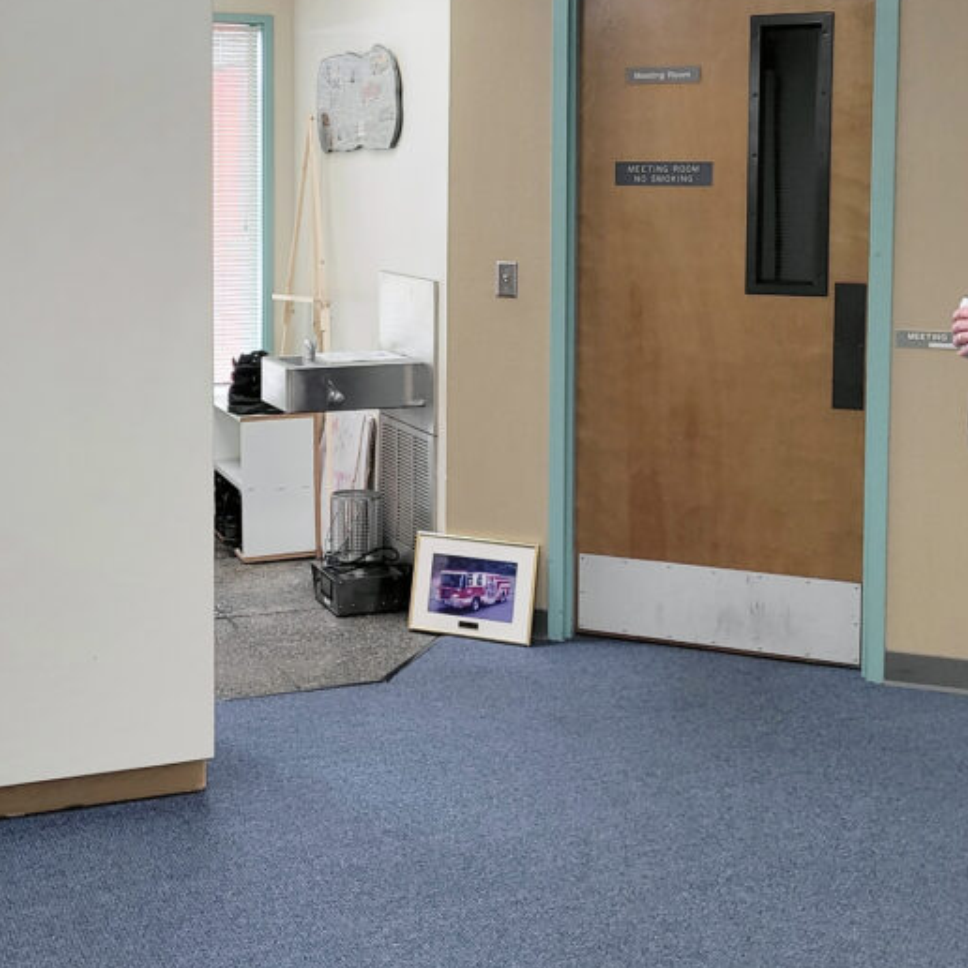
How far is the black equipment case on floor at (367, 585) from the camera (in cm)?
508.6
